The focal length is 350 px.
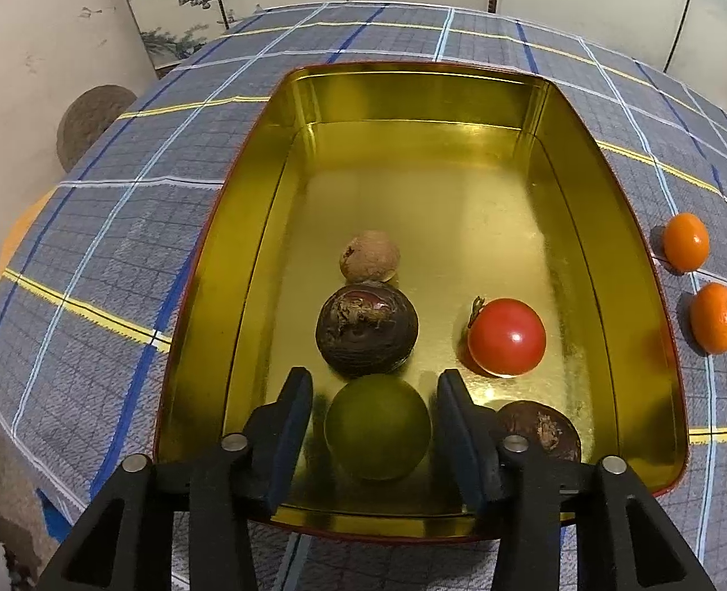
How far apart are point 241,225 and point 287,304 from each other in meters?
0.043

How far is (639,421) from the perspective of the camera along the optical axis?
100mm

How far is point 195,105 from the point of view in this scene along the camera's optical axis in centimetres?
27.3

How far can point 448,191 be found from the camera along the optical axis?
18.8 cm

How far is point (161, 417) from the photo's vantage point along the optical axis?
3.50 inches

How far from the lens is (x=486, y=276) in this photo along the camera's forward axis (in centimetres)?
16.1

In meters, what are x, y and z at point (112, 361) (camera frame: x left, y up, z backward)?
(0.139, -0.037, -0.152)

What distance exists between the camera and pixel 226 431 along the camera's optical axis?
0.428 feet

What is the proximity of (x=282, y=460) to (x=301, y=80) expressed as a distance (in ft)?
0.692

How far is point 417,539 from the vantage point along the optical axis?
7.1cm

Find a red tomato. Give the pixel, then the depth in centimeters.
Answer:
(508,337), 11.7 centimeters

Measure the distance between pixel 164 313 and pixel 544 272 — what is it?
20.2cm

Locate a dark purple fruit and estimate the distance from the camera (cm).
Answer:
(367, 329), 12.4 cm

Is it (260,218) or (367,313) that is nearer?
(367,313)

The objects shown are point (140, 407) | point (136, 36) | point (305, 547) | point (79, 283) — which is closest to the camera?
point (305, 547)

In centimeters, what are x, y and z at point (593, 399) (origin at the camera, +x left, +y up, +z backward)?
(-10.4, -4.8, -12.7)

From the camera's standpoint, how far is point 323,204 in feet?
0.620

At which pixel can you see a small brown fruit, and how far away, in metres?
(370, 256), 0.144 metres

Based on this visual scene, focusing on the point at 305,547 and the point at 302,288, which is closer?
the point at 305,547

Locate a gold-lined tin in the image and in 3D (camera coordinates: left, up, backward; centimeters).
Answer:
(428, 92), at (-4.2, 13.4, -19.6)

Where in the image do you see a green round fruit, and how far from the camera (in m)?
[377,429], 0.101 m
